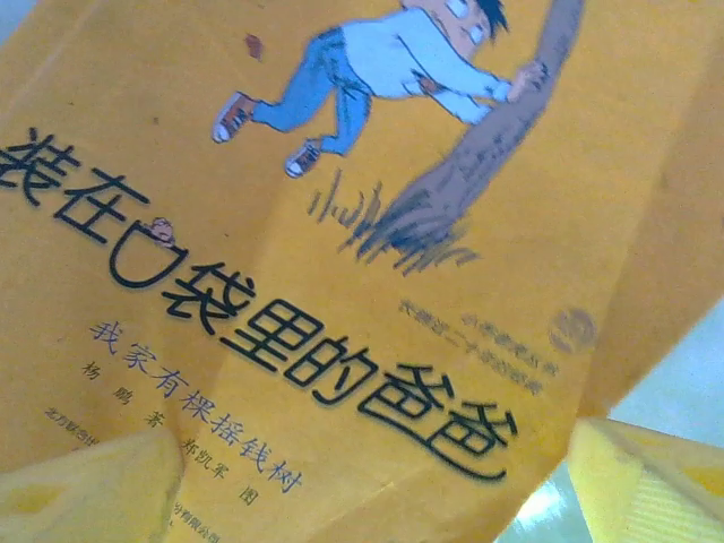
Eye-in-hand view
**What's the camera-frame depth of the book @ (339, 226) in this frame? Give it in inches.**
about 3.9 in

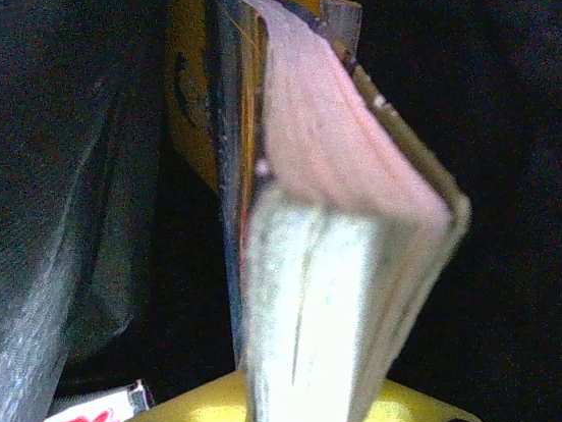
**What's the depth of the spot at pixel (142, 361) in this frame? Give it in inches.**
about 8.4 in

